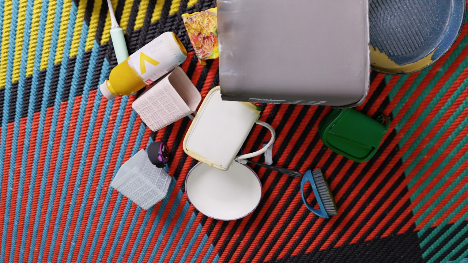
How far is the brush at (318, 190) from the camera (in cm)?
82.1
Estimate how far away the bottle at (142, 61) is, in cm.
68.4
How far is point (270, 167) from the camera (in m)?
0.785
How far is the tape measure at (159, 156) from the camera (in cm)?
80.3
